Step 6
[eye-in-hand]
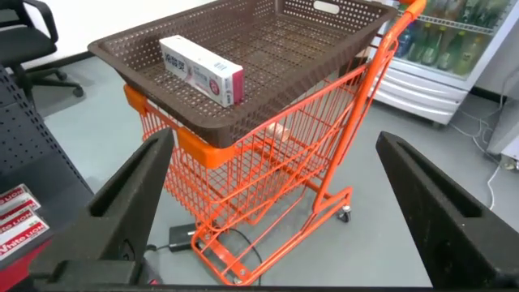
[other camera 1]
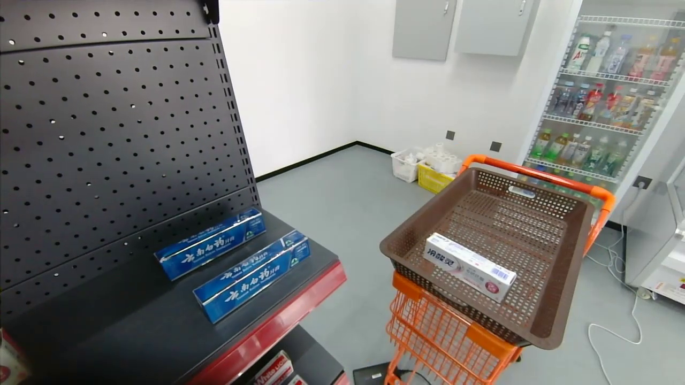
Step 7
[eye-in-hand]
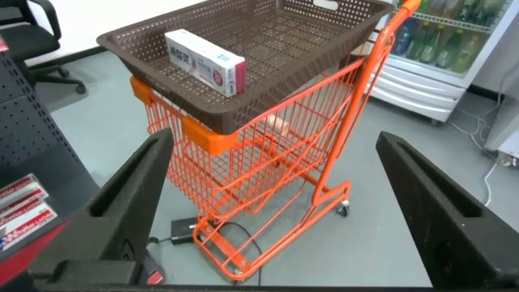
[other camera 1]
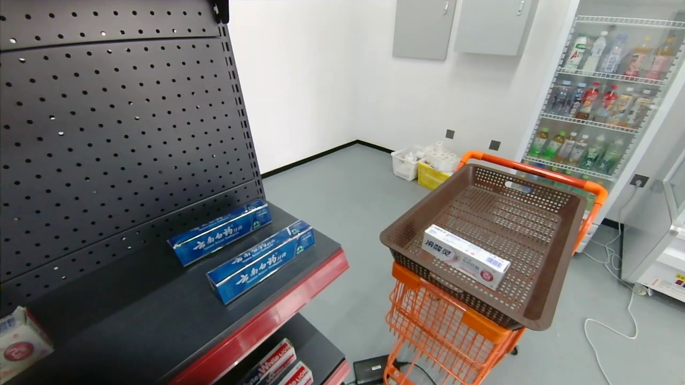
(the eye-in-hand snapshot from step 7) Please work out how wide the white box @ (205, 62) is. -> 6.9 cm
